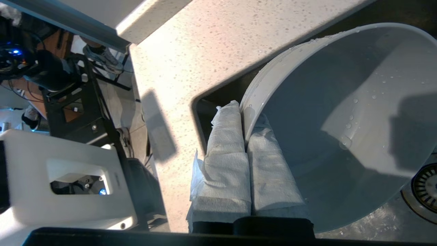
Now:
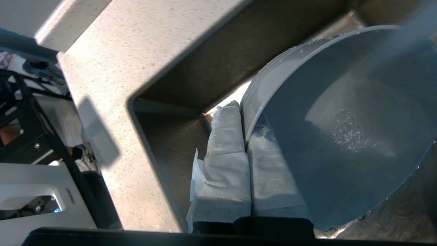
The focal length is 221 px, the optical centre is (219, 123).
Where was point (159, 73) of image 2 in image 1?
[231, 78]
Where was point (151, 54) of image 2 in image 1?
[226, 58]
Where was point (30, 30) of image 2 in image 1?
[113, 21]
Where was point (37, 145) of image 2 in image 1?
[94, 126]
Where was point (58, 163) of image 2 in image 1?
[109, 147]
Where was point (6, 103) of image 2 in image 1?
[74, 84]
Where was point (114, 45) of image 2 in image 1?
[188, 44]
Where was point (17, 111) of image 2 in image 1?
[82, 93]
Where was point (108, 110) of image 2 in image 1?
[171, 107]
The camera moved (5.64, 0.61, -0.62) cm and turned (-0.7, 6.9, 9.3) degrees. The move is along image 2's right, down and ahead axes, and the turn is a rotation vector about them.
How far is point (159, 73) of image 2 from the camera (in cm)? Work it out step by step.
Same point in image 1: (231, 78)
Lens distortion: small
Without the rotation = (231, 78) rotated by (0.7, -6.9, -9.3) degrees = (197, 76)
Parallax in x = 197 − 159 = 38 px
Pixels from centre = 197 − 219 = -22 px
Depth = (focal length × move right − pixels from centre × move ahead) / parallax = (221 × 5.64 − (-22) × (-0.62)) / 38 = (1246.44 − 13.64) / 38 = 1232.8 / 38 = 32.4 cm
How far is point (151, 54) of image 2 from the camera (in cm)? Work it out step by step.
Same point in image 1: (226, 58)
Lens distortion: small
Without the rotation = (226, 58) rotated by (0.7, -6.9, -9.3) degrees = (188, 57)
Parallax in x = 188 − 151 = 37 px
Pixels from centre = 188 − 219 = -31 px
Depth = (focal length × move right − pixels from centre × move ahead) / parallax = (221 × 5.64 − (-31) × (-0.62)) / 37 = (1246.44 − 19.22) / 37 = 1227.22 / 37 = 33.2 cm
